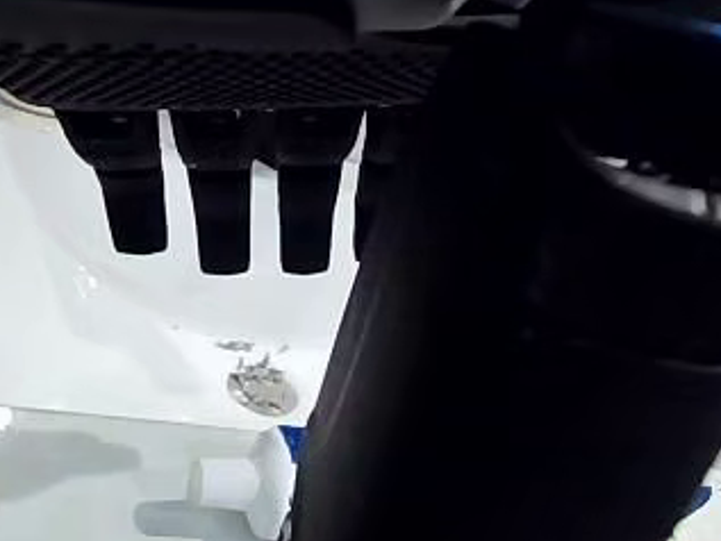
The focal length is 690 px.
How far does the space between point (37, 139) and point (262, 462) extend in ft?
1.219

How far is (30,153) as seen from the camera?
1.613 feet

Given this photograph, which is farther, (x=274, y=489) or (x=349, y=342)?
(x=274, y=489)

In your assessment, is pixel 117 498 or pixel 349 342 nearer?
pixel 349 342

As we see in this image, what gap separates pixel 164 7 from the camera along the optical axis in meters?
0.056

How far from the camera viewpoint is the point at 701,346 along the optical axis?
4.7cm

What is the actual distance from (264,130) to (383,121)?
32 millimetres

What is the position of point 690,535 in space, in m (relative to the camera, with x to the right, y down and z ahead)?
(0.140, 0.113, 0.295)

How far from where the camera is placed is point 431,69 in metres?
0.072

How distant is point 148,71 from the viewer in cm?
7.1

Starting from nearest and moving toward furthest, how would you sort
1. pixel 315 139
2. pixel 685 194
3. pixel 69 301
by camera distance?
pixel 685 194 < pixel 315 139 < pixel 69 301

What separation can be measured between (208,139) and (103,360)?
15.53 inches

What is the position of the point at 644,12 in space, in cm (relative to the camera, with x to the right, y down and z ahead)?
(2.0, -1.8, 5.2)

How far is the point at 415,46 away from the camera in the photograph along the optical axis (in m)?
0.065

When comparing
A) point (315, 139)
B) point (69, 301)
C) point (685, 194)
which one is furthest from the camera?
point (69, 301)

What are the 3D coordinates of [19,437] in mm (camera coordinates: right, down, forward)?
(-119, 58, 231)

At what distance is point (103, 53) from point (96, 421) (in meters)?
0.209

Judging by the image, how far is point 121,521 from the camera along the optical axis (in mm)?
211

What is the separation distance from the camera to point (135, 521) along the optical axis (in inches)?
8.35

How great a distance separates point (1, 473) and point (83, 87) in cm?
18.4

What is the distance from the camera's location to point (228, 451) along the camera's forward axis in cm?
25.2

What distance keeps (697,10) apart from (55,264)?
521mm
